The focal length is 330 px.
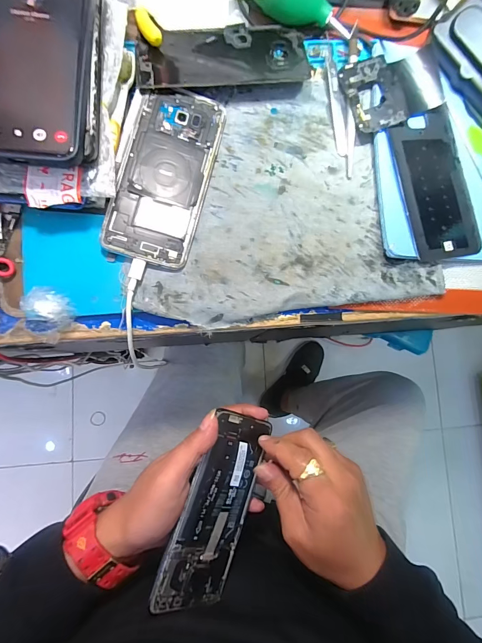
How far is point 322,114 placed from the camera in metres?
0.313

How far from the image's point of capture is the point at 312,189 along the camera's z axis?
30.8 centimetres

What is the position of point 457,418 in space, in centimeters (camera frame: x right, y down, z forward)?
(74.5, 33.4, 112.6)

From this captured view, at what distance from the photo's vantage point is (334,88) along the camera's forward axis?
1.001ft

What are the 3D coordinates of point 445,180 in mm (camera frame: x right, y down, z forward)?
(196, -136, 314)

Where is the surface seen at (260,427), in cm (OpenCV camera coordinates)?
(1.9, 10.2, 31.6)

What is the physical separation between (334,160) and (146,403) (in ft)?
1.376

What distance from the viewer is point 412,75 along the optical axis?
305 mm

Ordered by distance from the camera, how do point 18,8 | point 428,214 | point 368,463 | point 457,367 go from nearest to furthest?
point 18,8 → point 428,214 → point 368,463 → point 457,367

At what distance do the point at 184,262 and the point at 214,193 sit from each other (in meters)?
0.070

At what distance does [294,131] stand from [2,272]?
28.8 centimetres

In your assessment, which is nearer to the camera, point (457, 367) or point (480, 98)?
point (480, 98)

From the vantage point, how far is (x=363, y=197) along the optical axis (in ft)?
1.012

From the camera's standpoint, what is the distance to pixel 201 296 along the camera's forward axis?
0.932 feet

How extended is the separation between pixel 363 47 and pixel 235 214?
0.679 feet

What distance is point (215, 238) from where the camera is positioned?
0.291 m

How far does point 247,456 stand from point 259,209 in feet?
0.748

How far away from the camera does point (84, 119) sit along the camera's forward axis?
0.777ft

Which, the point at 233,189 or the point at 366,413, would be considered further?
the point at 366,413

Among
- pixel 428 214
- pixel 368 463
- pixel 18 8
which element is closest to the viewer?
pixel 18 8

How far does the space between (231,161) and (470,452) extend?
4.185ft

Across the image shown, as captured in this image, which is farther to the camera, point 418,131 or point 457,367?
point 457,367

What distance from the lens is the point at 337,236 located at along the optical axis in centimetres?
30.5
